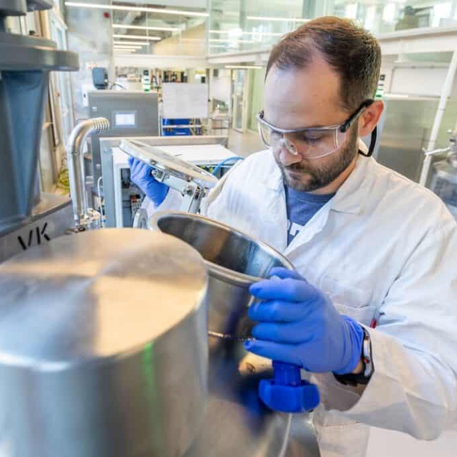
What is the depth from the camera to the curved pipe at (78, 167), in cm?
67.7
